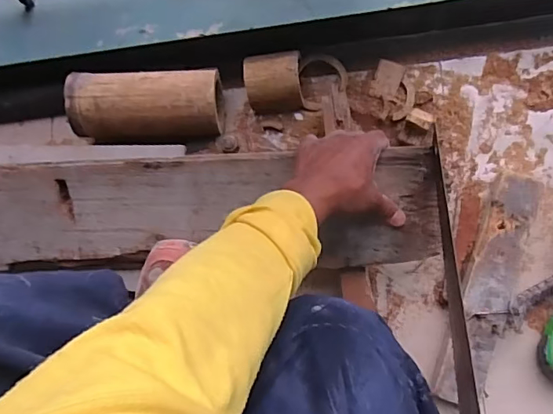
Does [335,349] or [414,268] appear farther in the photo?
[414,268]

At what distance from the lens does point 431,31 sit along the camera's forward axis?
26.56 inches

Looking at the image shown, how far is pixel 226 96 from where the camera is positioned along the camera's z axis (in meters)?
0.72

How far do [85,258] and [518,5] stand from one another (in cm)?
66.9

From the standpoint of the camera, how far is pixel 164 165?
57.8 centimetres

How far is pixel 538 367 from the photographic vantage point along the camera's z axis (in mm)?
588

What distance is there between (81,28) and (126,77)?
0.362 feet

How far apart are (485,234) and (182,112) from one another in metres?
0.43

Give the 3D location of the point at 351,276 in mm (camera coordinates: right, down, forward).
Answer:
(95, 88, 596)

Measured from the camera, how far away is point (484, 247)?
1.957 feet

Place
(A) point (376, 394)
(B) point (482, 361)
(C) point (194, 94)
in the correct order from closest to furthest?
(A) point (376, 394)
(B) point (482, 361)
(C) point (194, 94)

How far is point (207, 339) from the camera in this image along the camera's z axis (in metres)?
0.30

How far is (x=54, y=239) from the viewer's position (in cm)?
64.3

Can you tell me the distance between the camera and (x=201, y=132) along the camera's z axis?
0.66m

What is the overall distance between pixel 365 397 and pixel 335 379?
0.03 m

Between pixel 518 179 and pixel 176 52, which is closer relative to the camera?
pixel 518 179

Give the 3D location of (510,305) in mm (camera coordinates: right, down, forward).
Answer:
(288, 121, 570)

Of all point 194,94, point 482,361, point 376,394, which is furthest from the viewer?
point 194,94

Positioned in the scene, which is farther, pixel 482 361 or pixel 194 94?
pixel 194 94

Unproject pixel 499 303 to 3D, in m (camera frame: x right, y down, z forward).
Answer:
(0.280, 0.121, 0.582)

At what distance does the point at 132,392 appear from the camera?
23.4 centimetres

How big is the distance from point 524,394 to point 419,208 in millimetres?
291

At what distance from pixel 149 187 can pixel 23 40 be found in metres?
0.33
